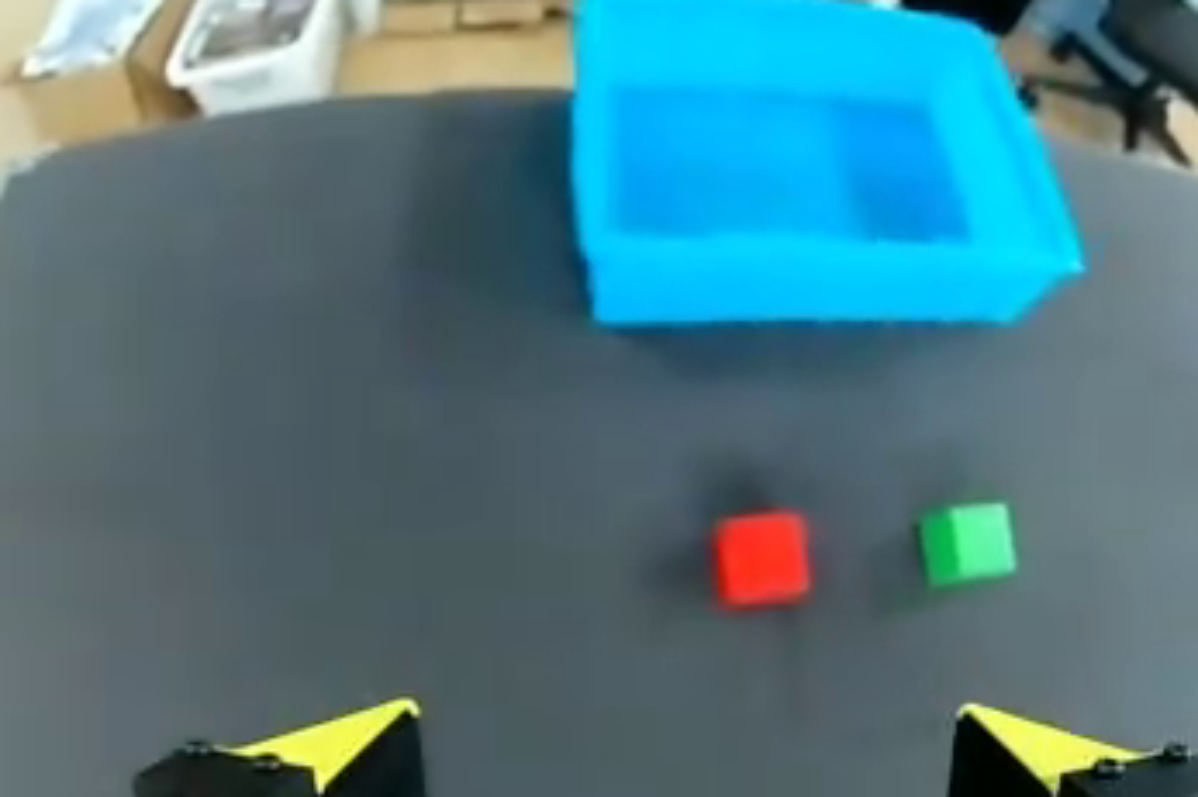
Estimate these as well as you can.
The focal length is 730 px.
[request] I want to know how far the blue plastic box at (x=788, y=156) is from the red cube at (x=768, y=543). (in m) Round it. Answer in a sentence.
[reply] Going straight from the blue plastic box at (x=788, y=156) to the red cube at (x=768, y=543) covers 0.22 m.
[request] the red cube at (x=768, y=543), width
(in m) Round it. Answer in a sentence.
[reply] To grasp the red cube at (x=768, y=543), the gripper must open about 0.04 m.
[request] Depth-wise, which is further back, the red cube at (x=768, y=543) or the blue plastic box? Answer in a sentence.
[reply] For the red cube at (x=768, y=543) versus the blue plastic box, the deeper object is the blue plastic box.
[request] Please tell me the depth of the green cube at (x=968, y=536) as seen from the camera. (in m) Round it. Answer in a sentence.
[reply] The green cube at (x=968, y=536) has a depth from the camera of 0.29 m.
